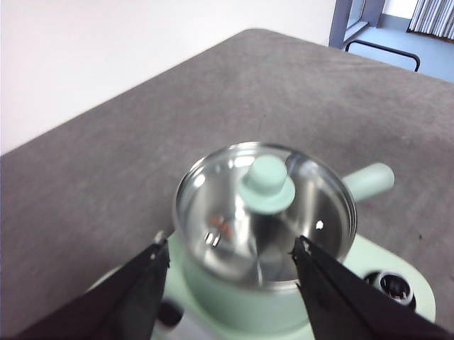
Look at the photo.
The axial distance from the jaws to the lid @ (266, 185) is 13.2 centimetres.
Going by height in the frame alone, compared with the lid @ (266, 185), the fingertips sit lower.
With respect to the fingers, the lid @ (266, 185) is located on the right.
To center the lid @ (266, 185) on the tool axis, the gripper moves 2.6 centimetres to the right and 3.1 centimetres down.
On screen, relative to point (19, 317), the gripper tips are higher.
